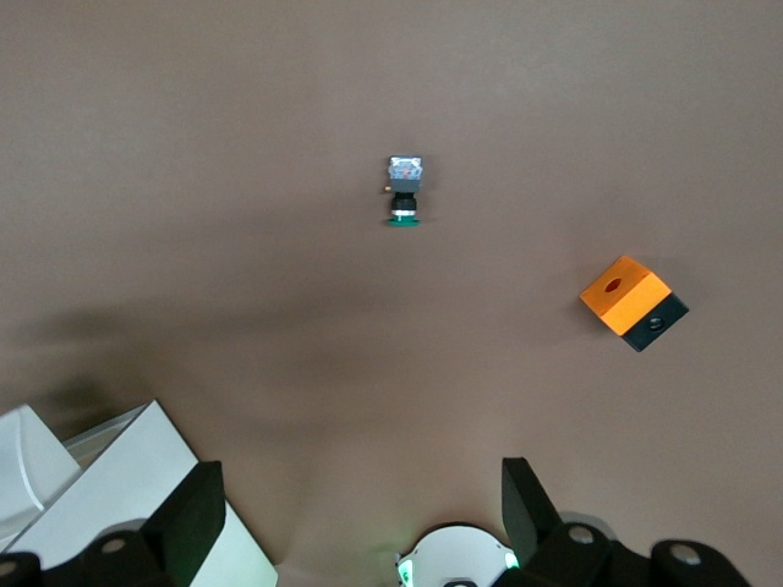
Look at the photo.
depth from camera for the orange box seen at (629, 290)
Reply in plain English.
Looking through the camera, the orange box seen at (629, 290) is about 50.5 cm away.

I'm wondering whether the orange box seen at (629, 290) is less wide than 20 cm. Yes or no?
yes

